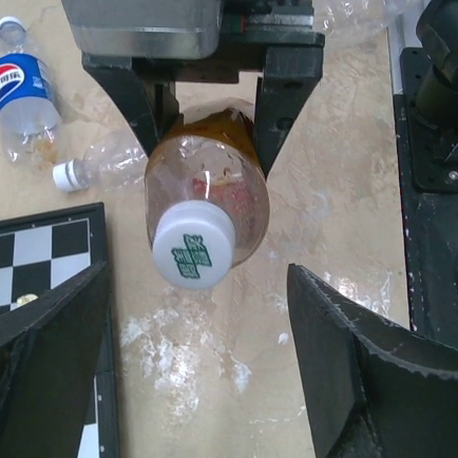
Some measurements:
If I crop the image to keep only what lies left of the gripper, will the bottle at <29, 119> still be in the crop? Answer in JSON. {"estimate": "yes"}
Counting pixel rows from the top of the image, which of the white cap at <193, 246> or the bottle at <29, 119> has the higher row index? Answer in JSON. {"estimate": "the white cap"}
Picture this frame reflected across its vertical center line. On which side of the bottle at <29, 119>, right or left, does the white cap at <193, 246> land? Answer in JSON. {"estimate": "left"}
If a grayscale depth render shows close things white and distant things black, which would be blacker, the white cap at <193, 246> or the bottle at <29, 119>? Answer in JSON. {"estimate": "the bottle"}
